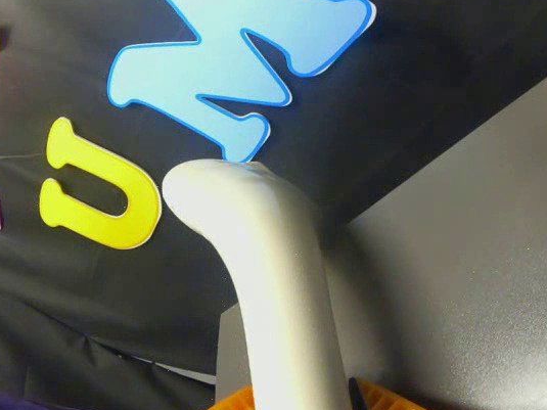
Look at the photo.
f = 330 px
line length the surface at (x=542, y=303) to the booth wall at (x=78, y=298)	1054 millimeters.
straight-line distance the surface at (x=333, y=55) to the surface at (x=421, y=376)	439 millimeters.
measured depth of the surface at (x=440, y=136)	470 millimeters.
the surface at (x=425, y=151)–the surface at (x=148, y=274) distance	700 millimeters.
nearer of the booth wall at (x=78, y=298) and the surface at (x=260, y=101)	The surface at (x=260, y=101).
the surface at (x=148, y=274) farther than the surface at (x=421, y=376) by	671 millimeters.
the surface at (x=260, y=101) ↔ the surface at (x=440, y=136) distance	283 millimeters.
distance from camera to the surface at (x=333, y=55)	415 millimeters.
